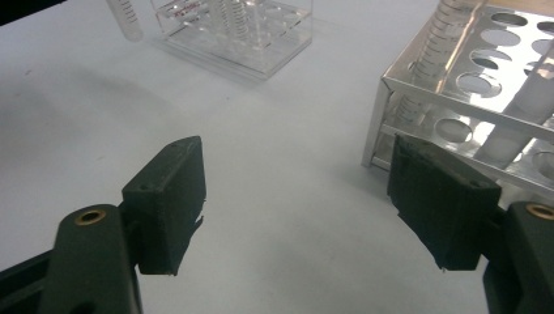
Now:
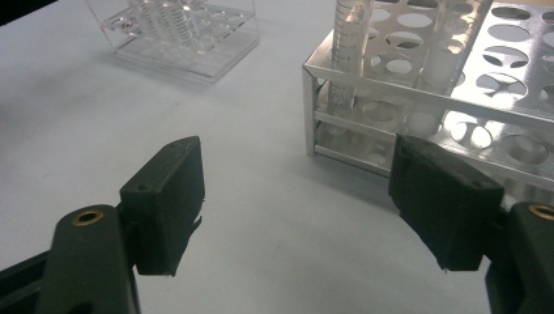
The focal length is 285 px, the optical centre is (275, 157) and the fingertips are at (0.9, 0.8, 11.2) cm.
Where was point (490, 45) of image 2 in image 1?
out of view
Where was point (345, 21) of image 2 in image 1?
[441, 37]
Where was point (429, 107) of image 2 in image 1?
[512, 134]
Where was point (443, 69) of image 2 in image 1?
[541, 97]
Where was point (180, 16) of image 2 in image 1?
[241, 10]
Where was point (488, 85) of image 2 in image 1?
out of view
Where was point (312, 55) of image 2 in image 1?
[391, 67]
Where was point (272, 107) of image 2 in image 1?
[325, 112]
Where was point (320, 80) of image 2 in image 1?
[392, 92]
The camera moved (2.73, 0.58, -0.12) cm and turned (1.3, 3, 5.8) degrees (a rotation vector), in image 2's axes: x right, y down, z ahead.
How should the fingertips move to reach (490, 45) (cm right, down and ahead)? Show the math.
Same point in image 1: out of view, so can't triangulate
Depth: about 13.8 cm
Right of the camera = (x - centre x) * depth / focal length = (490 - 275) * 13.8 / 285 = 10.4 cm
Down from the camera = (y - centre y) * depth / focal length = (45 - 157) * 13.8 / 285 = -5.4 cm
From the fingertips = (right, down, depth) - fingertips = (10.4, -5.4, 13.8) - (0.9, 0.8, 11.2) = (9.5, -6.2, 2.6) cm
If I closed now, would that point be between the fingertips? no
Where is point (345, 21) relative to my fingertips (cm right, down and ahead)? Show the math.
Same point in image 1: (441, 37)
Lens distortion: small
With the camera's turn undone = (441, 37) rotated by (-1.3, -3, -5.8) degrees = (408, 33)
Parallax in x = 408 - 345 = 63 px
Pixels from centre = 408 - 275 = 133 px
Depth = (focal length * move right - pixels from centre * move ahead) / parallax = (285 * 2.73 - 133 * (-0.12)) / 63 = (778.05 - (-15.96)) / 63 = 794.01 / 63 = 12.6 cm
Right of the camera = (x - centre x) * depth / focal length = (345 - 275) * 12.6 / 285 = 3.1 cm
Down from the camera = (y - centre y) * depth / focal length = (21 - 157) * 12.6 / 285 = -6.0 cm
From the fingertips = (right, down, depth) - fingertips = (3.1, -6.0, 12.6) - (0.9, 0.8, 11.2) = (2.2, -6.8, 1.4) cm
If I closed now, would that point be between the fingertips? no
